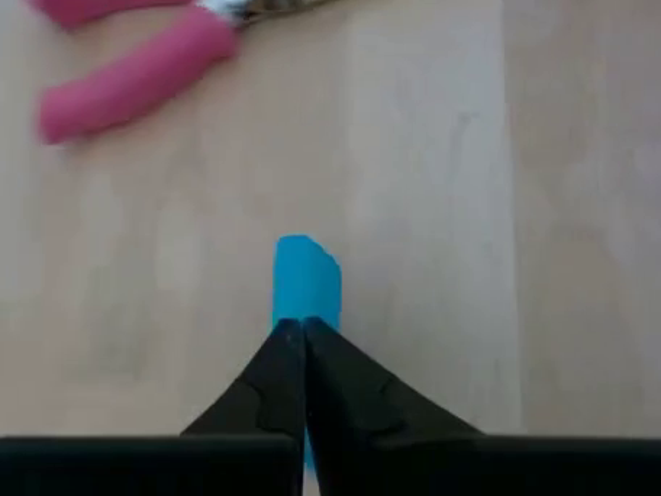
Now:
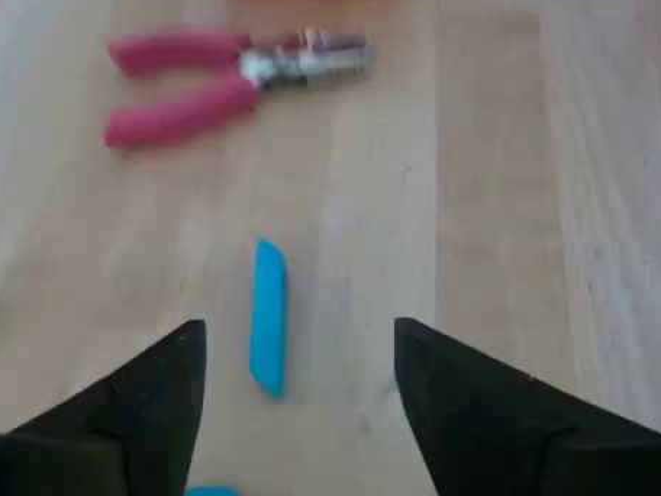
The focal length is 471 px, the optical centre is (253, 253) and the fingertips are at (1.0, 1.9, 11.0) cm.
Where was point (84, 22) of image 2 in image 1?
out of view
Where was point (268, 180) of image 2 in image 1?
[264, 159]
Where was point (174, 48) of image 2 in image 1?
out of view
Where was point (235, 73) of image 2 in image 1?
[198, 3]
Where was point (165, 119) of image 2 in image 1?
[113, 92]
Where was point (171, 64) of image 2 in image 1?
[117, 5]
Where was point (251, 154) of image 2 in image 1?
[235, 122]
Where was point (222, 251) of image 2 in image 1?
[219, 270]
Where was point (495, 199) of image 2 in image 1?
[603, 159]
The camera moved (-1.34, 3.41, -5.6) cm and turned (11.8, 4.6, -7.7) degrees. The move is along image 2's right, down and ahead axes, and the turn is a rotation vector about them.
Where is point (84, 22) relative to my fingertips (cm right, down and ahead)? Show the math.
Match in image 1: out of view, so can't triangulate
Depth ≈ 27.4 cm
Right of the camera ≈ -9.9 cm
Down from the camera ≈ -13.6 cm
Offset = (right, down, depth) - fingertips = (-9.9, -13.6, 27.4) - (1.0, 1.9, 11.0) = (-10.9, -15.5, 16.4) cm
Would closing now pinch that exact spot? no
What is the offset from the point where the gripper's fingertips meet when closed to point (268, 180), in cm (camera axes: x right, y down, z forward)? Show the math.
Match in image 1: (264, 159)
Lens distortion: small
With the camera's turn undone = (264, 159) rotated by (-11.8, -4.6, 7.7) degrees = (232, 257)
Disparity in y = 257 - 180 = 77 px
Pixels from centre = 257 - 253 = 4 px
Depth = (focal length * move down - pixels from centre * move ahead) / disparity = (471 * 3.41 - 4 * (-5.6)) / 77 = (1606.11 - (-22.4)) / 77 = 1628.51 / 77 = 21.1 cm
Right of the camera = (x - centre x) * depth / focal length = (268 - 253) * 21.1 / 471 = 0.7 cm
Down from the camera = (y - centre y) * depth / focal length = (180 - 253) * 21.1 / 471 = -3.3 cm
Offset = (right, down, depth) - fingertips = (0.7, -3.3, 21.1) - (1.0, 1.9, 11.0) = (-0.3, -5.2, 10.1) cm
Would closing now pinch that exact spot? no
